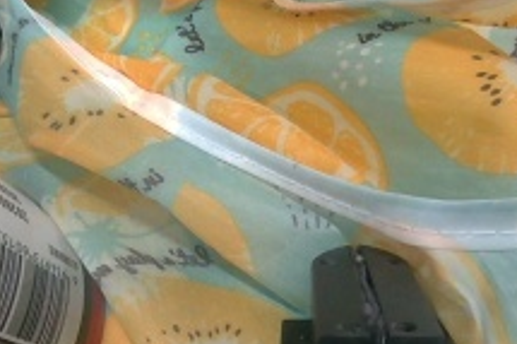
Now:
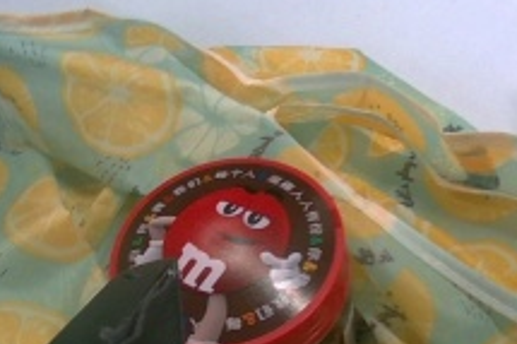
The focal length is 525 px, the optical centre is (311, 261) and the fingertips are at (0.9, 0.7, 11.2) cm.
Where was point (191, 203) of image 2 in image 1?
out of view
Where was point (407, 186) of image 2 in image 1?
[192, 17]
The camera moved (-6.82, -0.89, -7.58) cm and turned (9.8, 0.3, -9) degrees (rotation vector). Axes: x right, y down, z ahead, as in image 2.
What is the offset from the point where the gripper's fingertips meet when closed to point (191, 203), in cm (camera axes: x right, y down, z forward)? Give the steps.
Same point in image 1: out of view, so can't triangulate
Depth ≈ 14.8 cm
Right of the camera = (x − centre x) × depth / focal length = (191 − 311) × 14.8 / 525 = -3.4 cm
Down from the camera = (y − centre y) × depth / focal length = (203 − 261) × 14.8 / 525 = -1.6 cm
From the fingertips = (right, down, depth) − fingertips = (-3.4, -1.6, 14.8) − (0.9, 0.7, 11.2) = (-4.3, -2.3, 3.6) cm
Between the fingers? no
